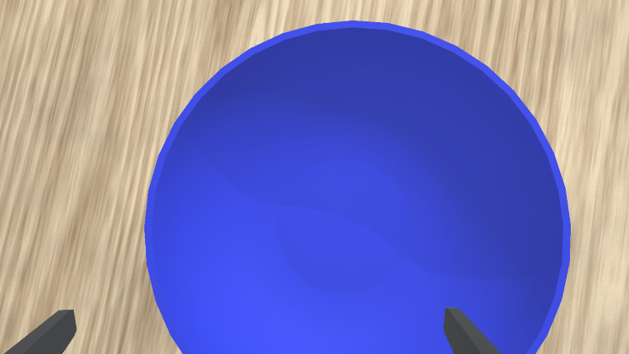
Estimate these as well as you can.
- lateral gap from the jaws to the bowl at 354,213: right 4.1 centimeters
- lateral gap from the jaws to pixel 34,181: left 12.7 centimeters
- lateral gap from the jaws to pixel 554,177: right 11.4 centimeters
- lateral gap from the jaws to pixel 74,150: left 10.7 centimeters
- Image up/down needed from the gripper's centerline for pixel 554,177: up
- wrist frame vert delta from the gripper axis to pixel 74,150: up 2.2 centimeters
